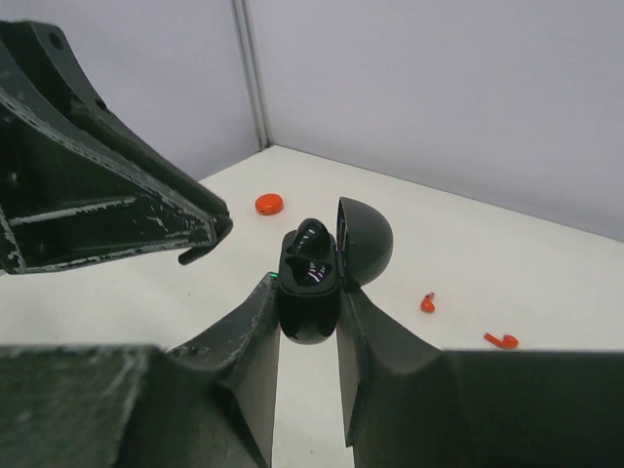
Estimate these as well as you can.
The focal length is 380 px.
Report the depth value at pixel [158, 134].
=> It's 0.795 metres away.
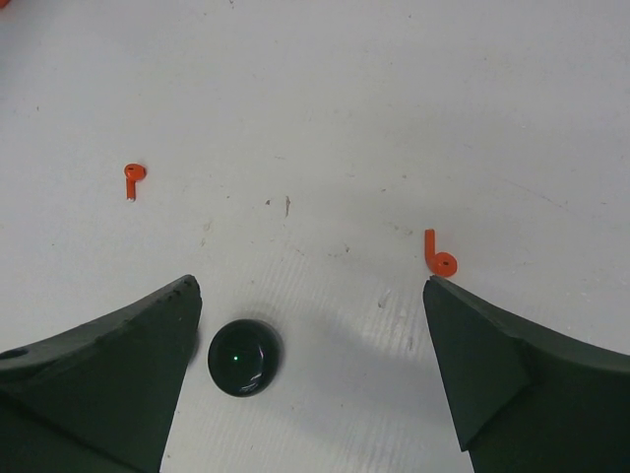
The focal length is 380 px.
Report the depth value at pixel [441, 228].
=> It's 0.245 metres away.
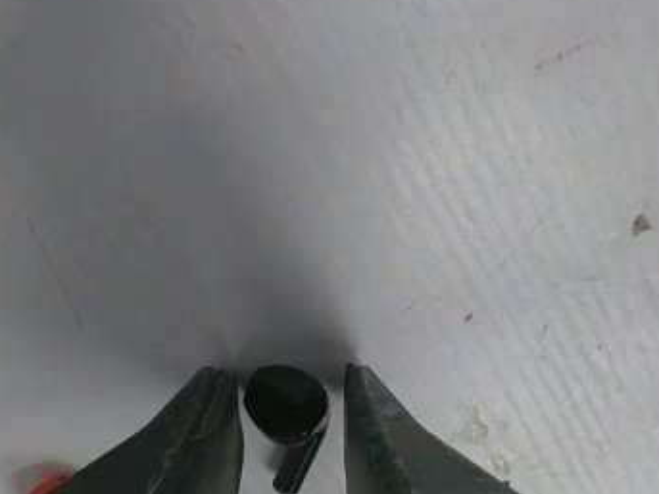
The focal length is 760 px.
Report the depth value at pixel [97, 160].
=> It's 0.126 metres away.
